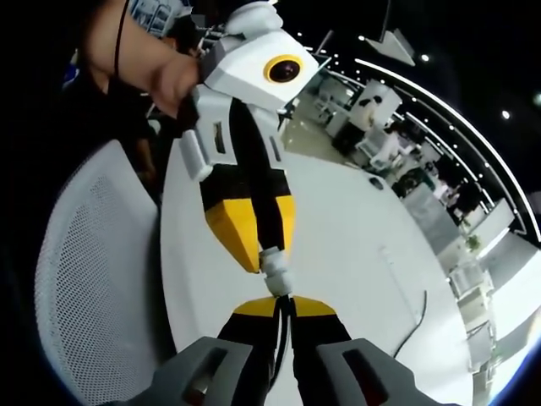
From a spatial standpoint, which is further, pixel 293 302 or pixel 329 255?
pixel 329 255

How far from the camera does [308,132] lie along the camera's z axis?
3.424 meters

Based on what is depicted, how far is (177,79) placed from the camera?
8.5 centimetres

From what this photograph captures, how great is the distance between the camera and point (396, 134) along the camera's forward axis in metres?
2.313

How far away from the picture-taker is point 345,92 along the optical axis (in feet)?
13.899

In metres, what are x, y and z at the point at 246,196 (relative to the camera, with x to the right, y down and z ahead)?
(-0.018, -0.008, 0.099)

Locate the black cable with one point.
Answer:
[283, 335]

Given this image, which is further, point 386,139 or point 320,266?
point 386,139

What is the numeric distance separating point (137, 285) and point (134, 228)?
0.300 feet

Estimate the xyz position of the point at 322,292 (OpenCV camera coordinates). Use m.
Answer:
(0.087, 0.163, 0.324)

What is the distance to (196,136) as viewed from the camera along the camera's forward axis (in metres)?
0.085

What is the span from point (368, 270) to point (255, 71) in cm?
48.8

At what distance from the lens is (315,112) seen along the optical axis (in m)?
4.361

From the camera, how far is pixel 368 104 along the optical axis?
2.741 metres

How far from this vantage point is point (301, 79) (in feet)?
0.320

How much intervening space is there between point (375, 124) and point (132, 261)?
137.32 inches

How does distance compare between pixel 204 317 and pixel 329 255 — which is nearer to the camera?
pixel 204 317

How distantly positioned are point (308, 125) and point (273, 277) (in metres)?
4.218
